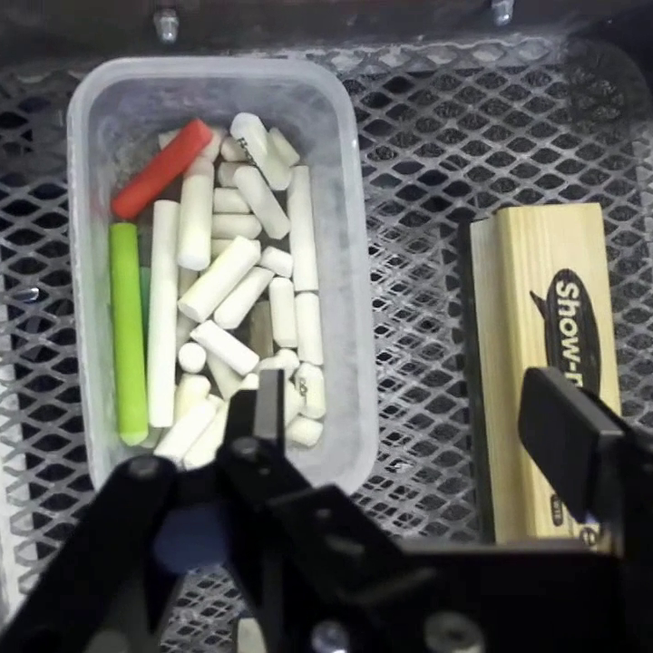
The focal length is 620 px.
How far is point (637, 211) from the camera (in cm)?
26.4
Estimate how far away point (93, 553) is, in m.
0.092
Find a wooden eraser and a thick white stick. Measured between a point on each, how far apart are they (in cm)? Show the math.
Wooden eraser: pixel (540, 246), depth ≈ 22.0 cm
Thick white stick: pixel (238, 259), depth ≈ 21.9 cm
Gap in the image plane ≈ 10.7 cm
Depth gap = 22.0 − 21.9 = 0.1 cm
Straight-line distance = √(gap in the image plane² + depth gap²) = √(10.7² + 0.1²) = 10.7 cm
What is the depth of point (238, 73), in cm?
19.5
